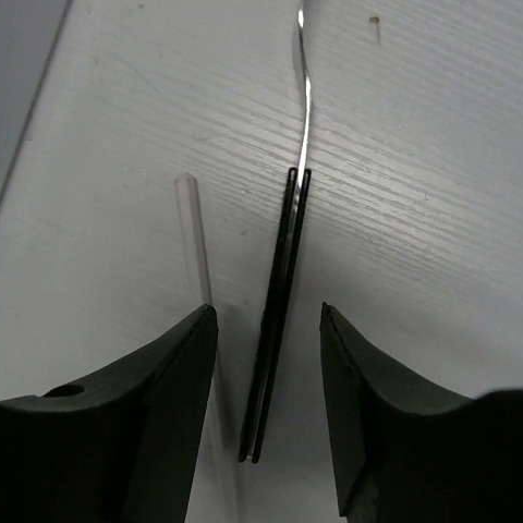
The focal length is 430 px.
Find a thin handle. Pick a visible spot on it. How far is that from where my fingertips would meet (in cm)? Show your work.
Where the fingertips would meet: pixel (267, 315), depth ≈ 14.9 cm
Thin handle: pixel (275, 316), depth ≈ 16.6 cm
Ahead = object depth − fingertip depth = 16.6 − 14.9 = 1.7 cm
Right of the fingertips ≈ 0.2 cm
Down from the fingertips ≈ 0.2 cm
Total distance = √(ahead² + right² + down²) = √(1.7² + 0.2² + 0.2²) = 1.7 cm
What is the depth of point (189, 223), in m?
0.166
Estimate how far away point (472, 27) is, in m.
0.154
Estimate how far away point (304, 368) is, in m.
0.171
